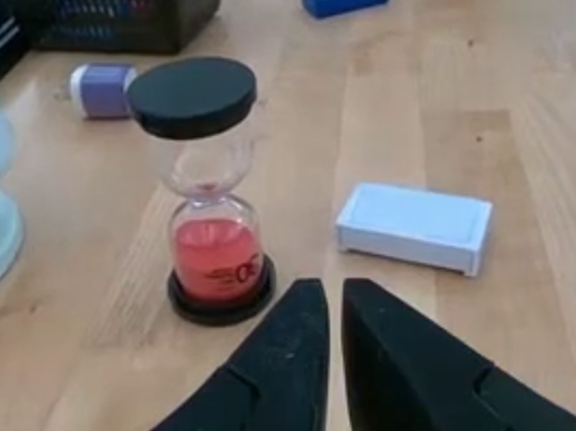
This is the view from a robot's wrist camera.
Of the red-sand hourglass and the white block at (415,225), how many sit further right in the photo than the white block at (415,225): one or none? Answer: none
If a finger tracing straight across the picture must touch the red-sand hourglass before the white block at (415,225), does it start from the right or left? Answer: left
